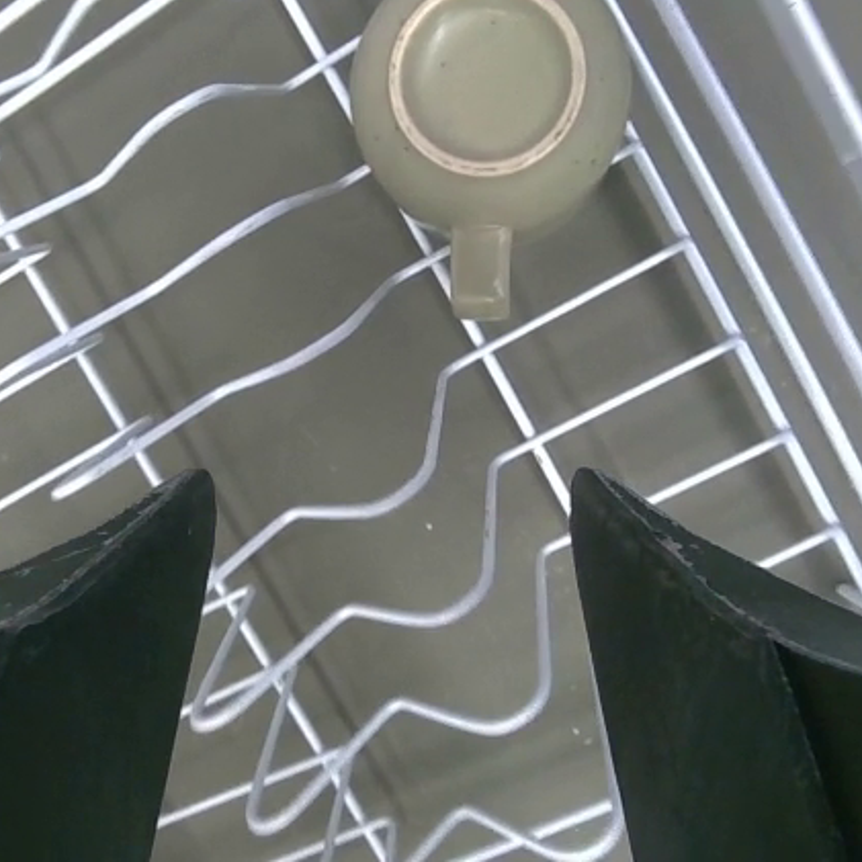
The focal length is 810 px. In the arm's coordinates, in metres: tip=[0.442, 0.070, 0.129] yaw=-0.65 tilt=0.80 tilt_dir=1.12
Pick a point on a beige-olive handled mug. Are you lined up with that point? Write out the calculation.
Beige-olive handled mug: at (490, 64)
Going straight down, the gripper lands at: (462, 413)
Error right in the image ≈ 0.015 m
Error up in the image ≈ 0.082 m
Image right, in the arm's axes = (cos(yaw), sin(yaw)) = (cos(-0.65), sin(-0.65)) = (0.796, -0.605)
Image up, in the arm's axes = (-sin(yaw), cos(yaw)) = (0.605, 0.796)
Move = error right · image right + error up · image up = 0.015 · (0.796, -0.605) + 0.082 · (0.605, 0.796) = (0.062, 0.056) m
Goal = tip + move = (0.442, 0.070) + (0.062, 0.056) = (0.504, 0.126) m
Length of the move = √(0.062² + 0.056²) = 0.084 m
Lined up (within 0.02 m)? 0.084 ≥ 0.02, so no
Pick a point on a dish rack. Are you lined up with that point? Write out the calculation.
Dish rack: at (146, 299)
Going straight down, the gripper lands at: (462, 413)
Error right in the image ≈ -0.104 m
Error up in the image ≈ 0.034 m
Image right, in the arm's axes = (cos(yaw), sin(yaw)) = (cos(-0.65), sin(-0.65)) = (0.796, -0.605)
Image up, in the arm's axes = (-sin(yaw), cos(yaw)) = (0.605, 0.796)
Move = error right · image right + error up · image up = -0.104 · (0.796, -0.605) + 0.034 · (0.605, 0.796) = (-0.062, 0.090) m
Goal = tip + move = (0.442, 0.070) + (-0.062, 0.090) = (0.380, 0.160) m
Length of the move = √((-0.062)² + 0.090²) = 0.109 m
Lined up (within 0.02 m)? 0.109 ≥ 0.02, so no
